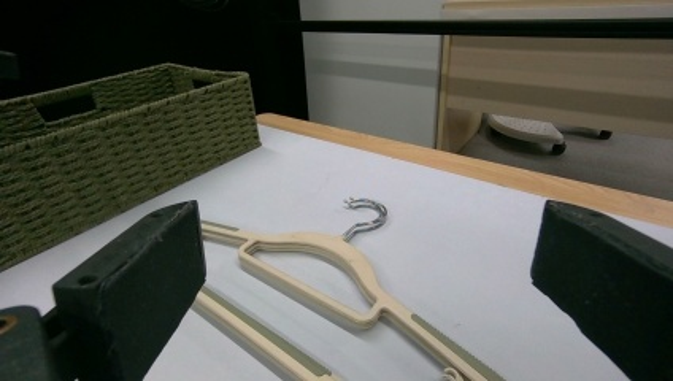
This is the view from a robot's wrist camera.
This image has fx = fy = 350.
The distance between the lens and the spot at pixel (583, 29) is 84.9 centimeters.
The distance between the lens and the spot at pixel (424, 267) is 32.1 centimeters.
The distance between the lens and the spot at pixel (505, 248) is 33.3 centimeters.
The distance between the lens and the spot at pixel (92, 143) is 39.6 centimeters.
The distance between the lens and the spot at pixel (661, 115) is 109.6 centimeters.
